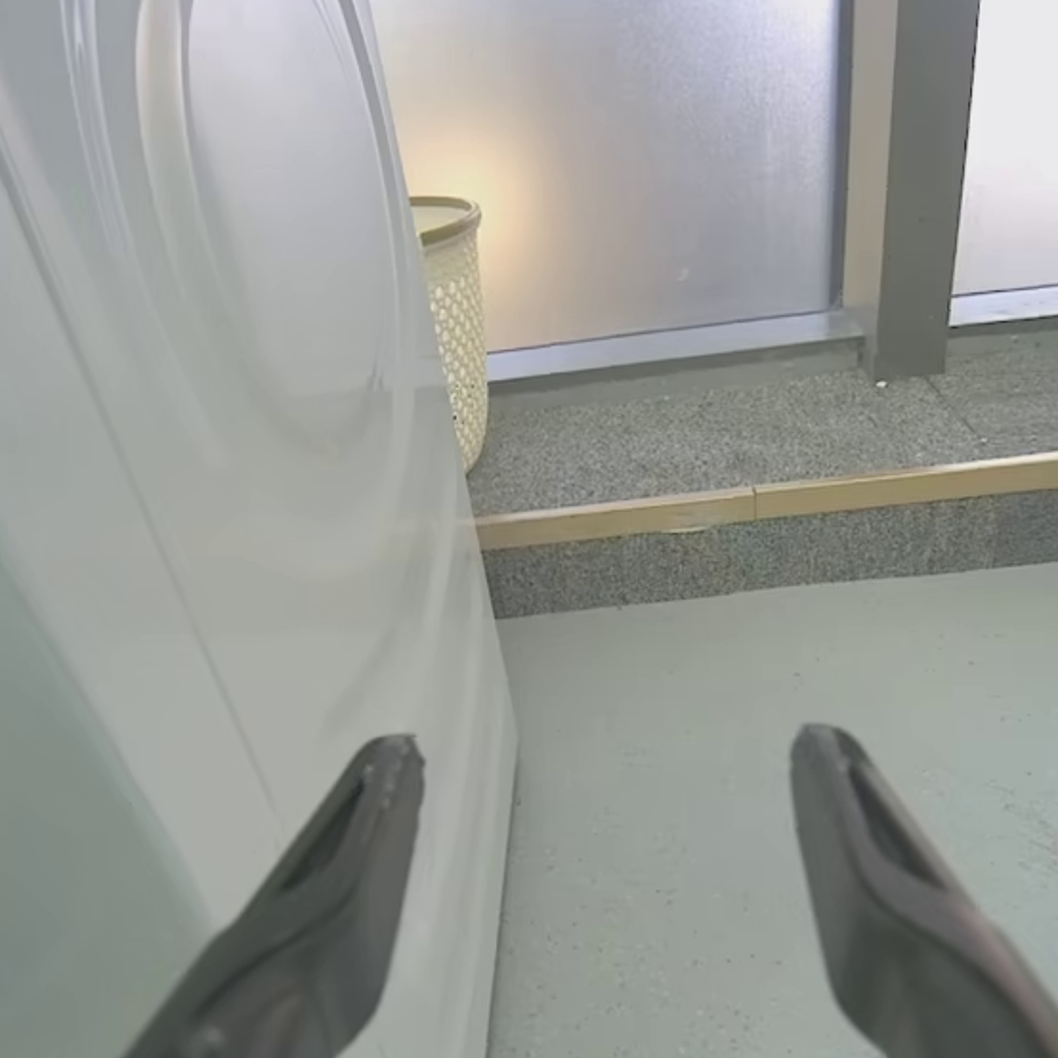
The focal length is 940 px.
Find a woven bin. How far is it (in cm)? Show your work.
Location: (445, 216)
Opposite edges: (443, 197), (486, 418)
Size in the image = √((486 − 443)² + (418 − 197)²) = 225 px
Actual size ≈ 21.3 cm
Distance = focal length × actual size / size in the image = 940 × 21.3 / 225 = 89.0 cm
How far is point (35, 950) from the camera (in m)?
0.250
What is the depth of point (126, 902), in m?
0.240
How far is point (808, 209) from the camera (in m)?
1.103
